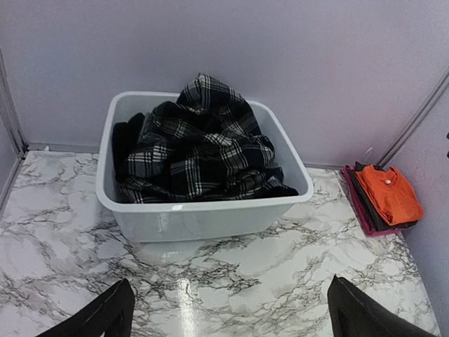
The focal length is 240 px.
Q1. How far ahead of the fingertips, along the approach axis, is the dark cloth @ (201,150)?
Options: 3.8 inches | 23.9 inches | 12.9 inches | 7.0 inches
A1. 12.9 inches

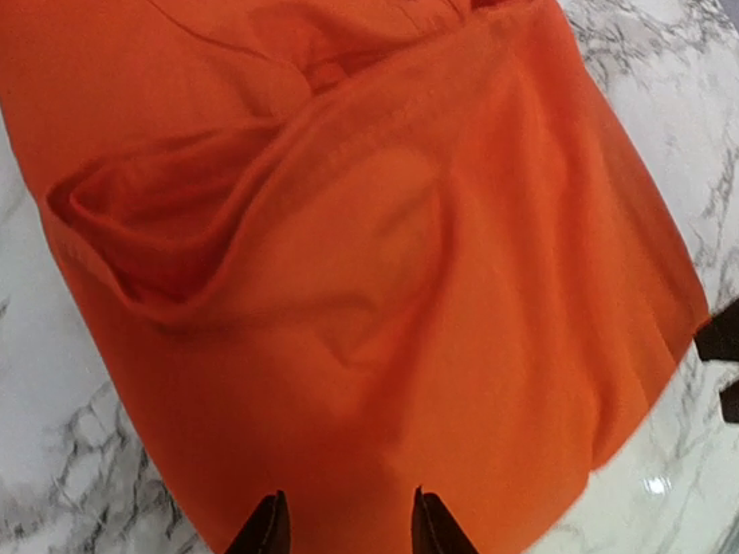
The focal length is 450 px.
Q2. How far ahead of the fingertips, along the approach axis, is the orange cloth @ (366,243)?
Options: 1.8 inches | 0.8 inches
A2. 1.8 inches

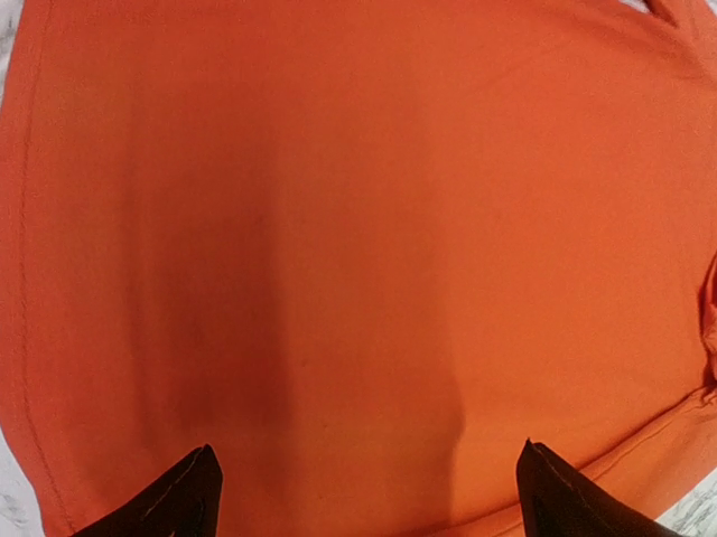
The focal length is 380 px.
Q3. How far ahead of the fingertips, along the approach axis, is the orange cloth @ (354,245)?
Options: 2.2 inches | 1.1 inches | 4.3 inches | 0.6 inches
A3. 2.2 inches

